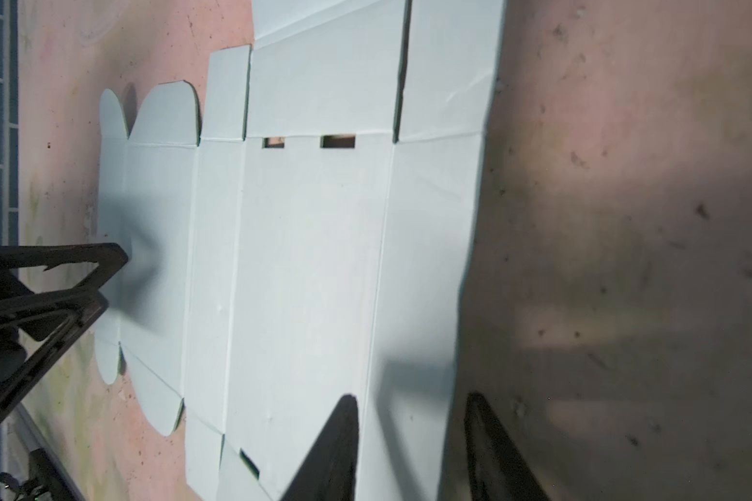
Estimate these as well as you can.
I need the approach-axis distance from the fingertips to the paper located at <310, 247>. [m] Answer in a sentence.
Along the gripper's pointing direction, the paper located at <310, 247> lies ahead of the fingertips by 0.054 metres.

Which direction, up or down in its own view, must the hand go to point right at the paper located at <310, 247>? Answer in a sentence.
Per the wrist feed, pointing the jaws at the paper located at <310, 247> needs a move up.

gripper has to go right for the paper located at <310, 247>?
No

